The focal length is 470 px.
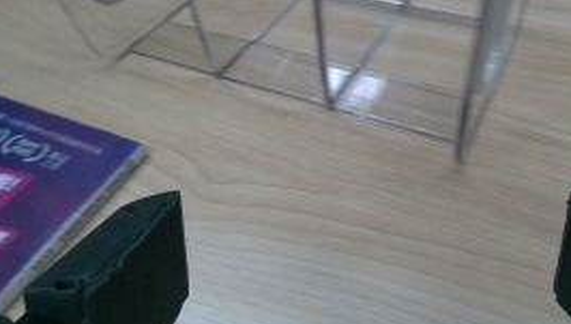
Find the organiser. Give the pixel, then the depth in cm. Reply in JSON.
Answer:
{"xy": [338, 24], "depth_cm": 32.7}

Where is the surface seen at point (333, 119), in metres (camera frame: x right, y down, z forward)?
(0.028, -0.024, 0.263)

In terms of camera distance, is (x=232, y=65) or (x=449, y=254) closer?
(x=449, y=254)

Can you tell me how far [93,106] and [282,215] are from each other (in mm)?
152

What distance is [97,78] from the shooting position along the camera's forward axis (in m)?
0.323

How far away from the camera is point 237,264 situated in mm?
210

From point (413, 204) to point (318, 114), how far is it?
81 millimetres

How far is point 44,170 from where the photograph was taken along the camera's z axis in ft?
0.841

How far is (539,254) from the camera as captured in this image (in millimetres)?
189

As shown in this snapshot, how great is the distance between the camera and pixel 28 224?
23.3 cm

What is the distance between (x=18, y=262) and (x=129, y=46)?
0.177m

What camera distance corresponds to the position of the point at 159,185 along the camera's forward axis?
0.249 metres

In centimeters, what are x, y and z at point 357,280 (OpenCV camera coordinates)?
(3.1, 5.1, 19.6)

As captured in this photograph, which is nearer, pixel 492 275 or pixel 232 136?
pixel 492 275

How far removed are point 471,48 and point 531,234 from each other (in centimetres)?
14.2

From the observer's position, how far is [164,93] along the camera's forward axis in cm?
30.1

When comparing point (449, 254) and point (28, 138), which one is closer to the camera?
point (449, 254)

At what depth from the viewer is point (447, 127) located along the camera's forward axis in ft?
0.809
